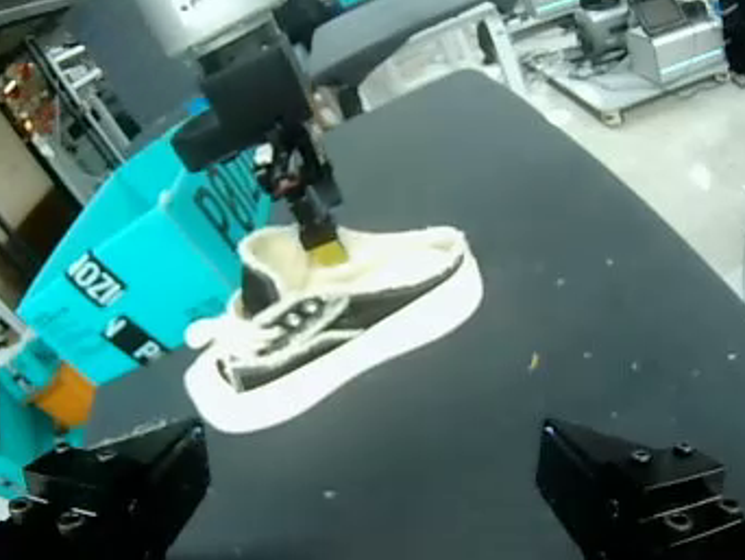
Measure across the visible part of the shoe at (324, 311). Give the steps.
Real span ~ 12.9 cm
Opposite edges: (278, 227), (358, 374)
Span in the image = sqrt((358 - 278)**2 + (374 - 227)**2) = 167 px
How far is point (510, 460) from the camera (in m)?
0.253
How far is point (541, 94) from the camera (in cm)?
210.4
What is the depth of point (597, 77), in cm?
181.5
